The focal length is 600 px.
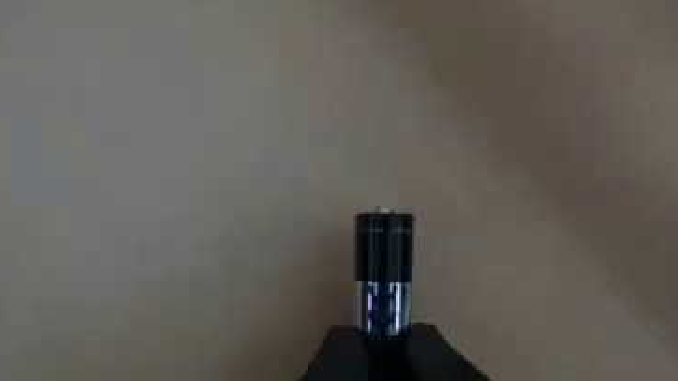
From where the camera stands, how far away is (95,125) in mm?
114

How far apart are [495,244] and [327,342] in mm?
43

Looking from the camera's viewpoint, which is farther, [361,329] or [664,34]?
[664,34]

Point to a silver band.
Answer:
(385, 303)

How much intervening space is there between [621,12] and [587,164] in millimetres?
32

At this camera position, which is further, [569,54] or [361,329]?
[569,54]

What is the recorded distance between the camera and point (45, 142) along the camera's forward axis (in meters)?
0.112

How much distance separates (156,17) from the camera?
11.7cm

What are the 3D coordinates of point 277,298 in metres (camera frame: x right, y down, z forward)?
(-0.012, 0.020, 0.113)

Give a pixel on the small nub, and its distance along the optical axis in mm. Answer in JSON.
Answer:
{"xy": [383, 220], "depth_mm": 101}

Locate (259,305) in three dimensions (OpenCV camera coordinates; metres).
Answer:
(-0.015, 0.022, 0.112)

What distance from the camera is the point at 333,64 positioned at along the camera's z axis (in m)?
0.120

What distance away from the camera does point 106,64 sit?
11.5 cm

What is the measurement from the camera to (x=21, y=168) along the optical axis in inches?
4.37

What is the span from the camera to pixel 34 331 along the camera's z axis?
0.107 metres

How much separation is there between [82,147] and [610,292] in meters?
0.106

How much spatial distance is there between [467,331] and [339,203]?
35 mm

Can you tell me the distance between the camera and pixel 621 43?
12.6 cm
